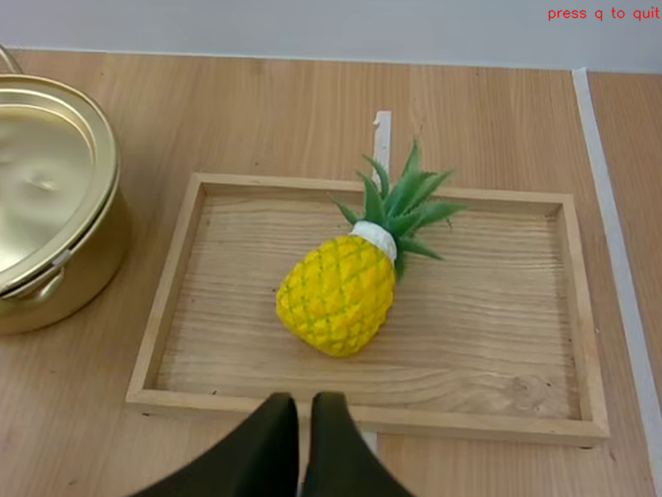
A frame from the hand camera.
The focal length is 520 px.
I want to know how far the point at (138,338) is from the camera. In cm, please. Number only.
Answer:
32.9
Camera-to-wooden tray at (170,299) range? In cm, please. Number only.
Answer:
31.9
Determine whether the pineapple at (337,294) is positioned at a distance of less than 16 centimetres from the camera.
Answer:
no
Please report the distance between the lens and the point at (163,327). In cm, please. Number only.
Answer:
31.2
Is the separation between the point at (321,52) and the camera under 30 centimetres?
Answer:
no
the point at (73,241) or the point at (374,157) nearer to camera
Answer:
point at (73,241)
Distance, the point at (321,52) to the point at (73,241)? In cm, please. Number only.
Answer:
26.8
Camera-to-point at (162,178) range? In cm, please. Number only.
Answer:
39.5
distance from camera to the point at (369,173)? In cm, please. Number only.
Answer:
38.6
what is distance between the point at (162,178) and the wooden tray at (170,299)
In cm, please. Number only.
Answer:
11.6
